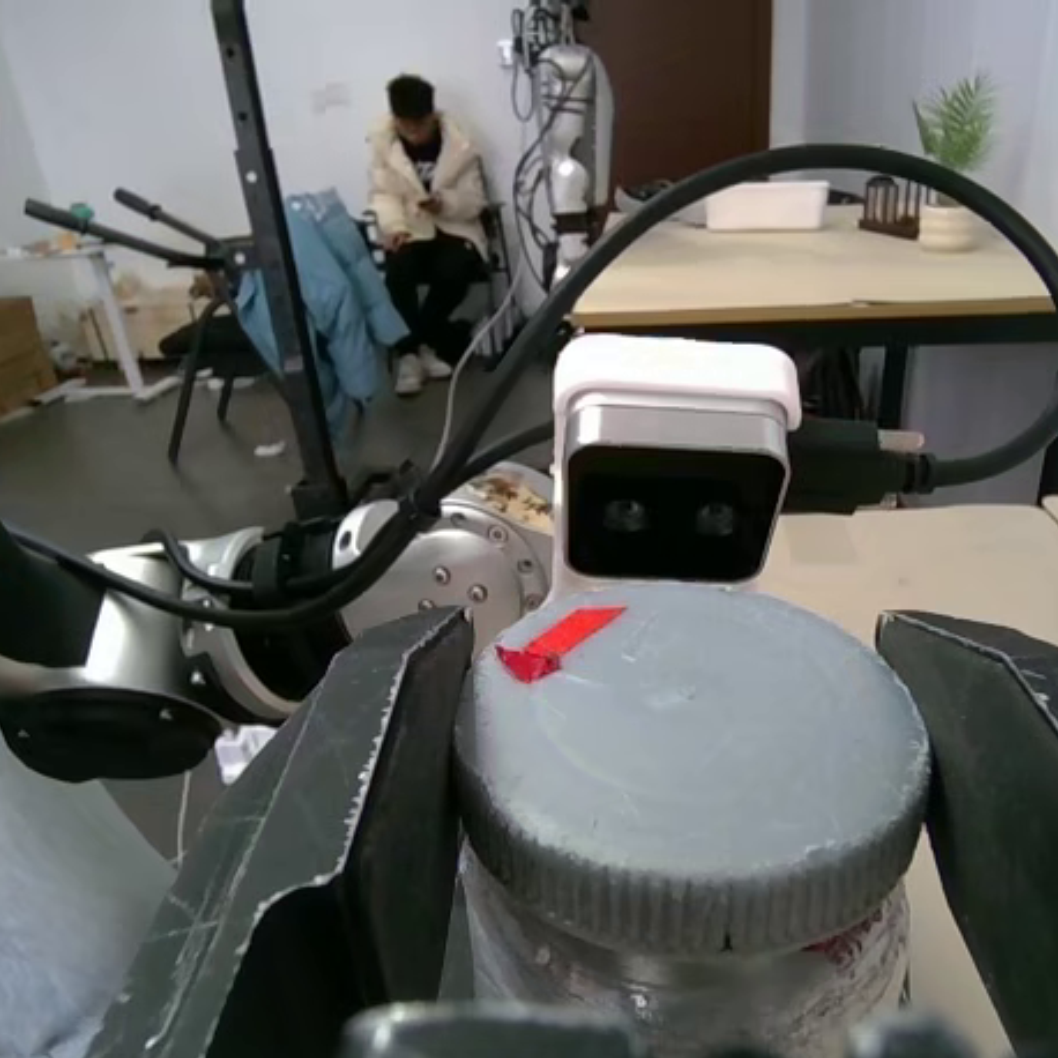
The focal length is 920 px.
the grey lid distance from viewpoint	8 centimetres
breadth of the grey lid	4 centimetres
